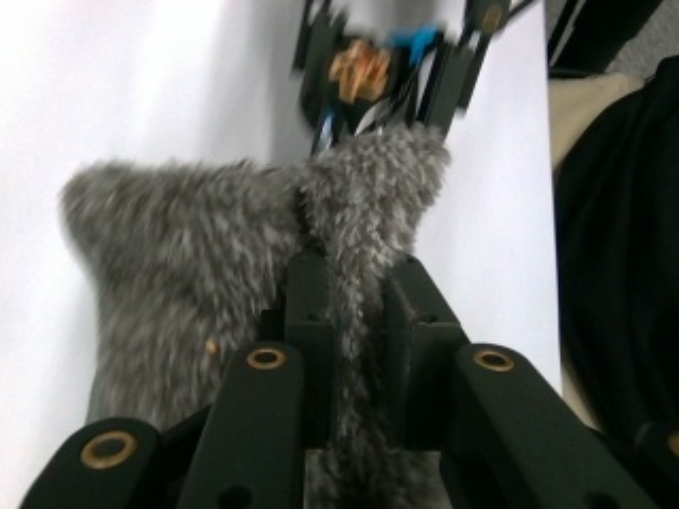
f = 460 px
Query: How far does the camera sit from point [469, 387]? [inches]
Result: I'd say 2.6 in.
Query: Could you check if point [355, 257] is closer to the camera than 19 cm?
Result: Yes.
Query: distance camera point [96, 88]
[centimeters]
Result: Roughly 19.3 cm.
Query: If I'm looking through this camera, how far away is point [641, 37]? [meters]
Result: Roughly 1.066 m.
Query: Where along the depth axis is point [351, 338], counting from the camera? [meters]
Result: Its depth is about 0.090 m.
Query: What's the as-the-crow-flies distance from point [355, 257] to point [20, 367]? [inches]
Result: 5.9 in or so.
